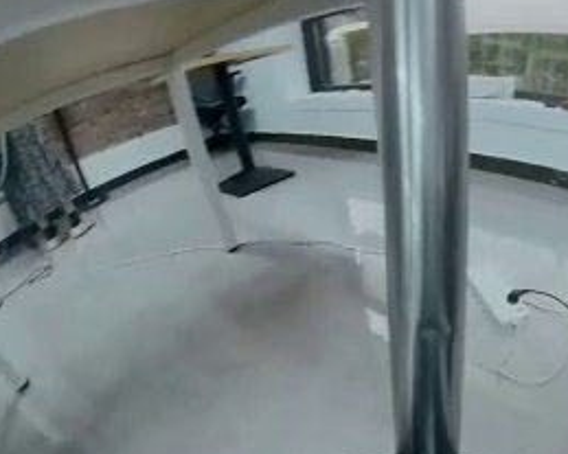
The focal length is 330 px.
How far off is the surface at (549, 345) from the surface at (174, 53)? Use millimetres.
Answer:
My estimate is 1279 mm.
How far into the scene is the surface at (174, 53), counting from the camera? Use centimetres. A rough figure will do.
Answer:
I'd say 102 cm.
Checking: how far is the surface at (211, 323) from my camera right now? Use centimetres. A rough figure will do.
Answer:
That's 97 cm.
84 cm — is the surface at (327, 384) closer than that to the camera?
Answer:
yes
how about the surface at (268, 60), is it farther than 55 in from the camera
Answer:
yes
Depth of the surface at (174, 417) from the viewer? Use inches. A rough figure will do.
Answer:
Somewhere near 27 in.
